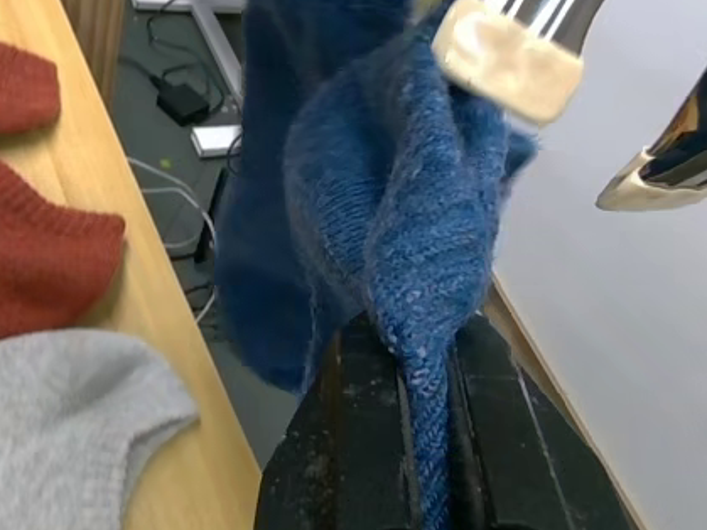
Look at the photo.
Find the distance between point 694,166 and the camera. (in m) 0.118 m
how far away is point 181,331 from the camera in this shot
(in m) 0.269 m
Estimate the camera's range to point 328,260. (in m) 0.100 m
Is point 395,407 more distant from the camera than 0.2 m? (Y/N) N
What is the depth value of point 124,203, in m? 0.295 m
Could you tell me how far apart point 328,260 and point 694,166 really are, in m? 0.069 m
